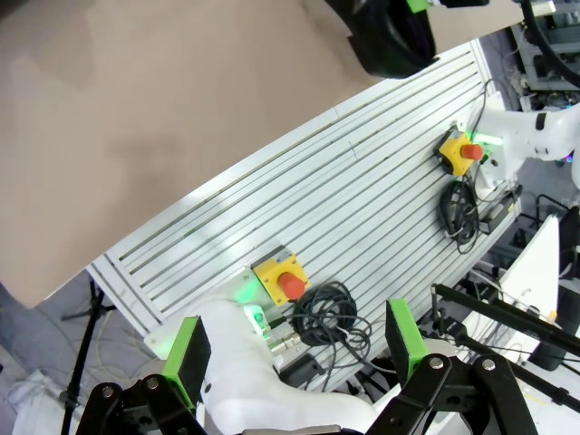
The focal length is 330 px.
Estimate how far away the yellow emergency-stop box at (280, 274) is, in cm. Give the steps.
Real size ≈ 7.4 cm
Endpoints: (263, 286), (299, 263)
Apparent size = √((299 − 263)² + (286 − 263)²) = 43 px
Distance from the camera = focal length × real size ÷ apparent size = 330 × 7.4 ÷ 43 = 56.8 cm
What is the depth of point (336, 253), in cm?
66.8
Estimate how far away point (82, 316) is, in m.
1.185
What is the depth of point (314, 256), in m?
0.648
